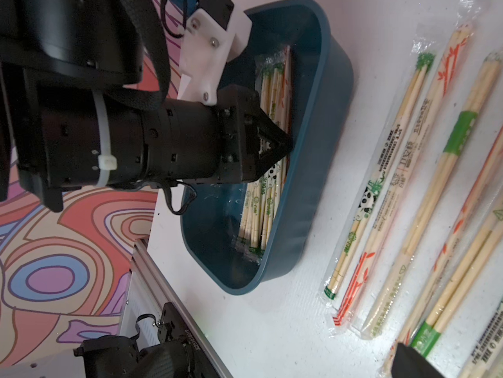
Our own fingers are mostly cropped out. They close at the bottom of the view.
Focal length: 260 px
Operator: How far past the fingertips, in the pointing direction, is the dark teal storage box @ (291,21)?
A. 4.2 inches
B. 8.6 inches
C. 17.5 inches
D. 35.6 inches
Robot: B
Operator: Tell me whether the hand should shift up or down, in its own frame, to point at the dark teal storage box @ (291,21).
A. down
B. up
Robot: B
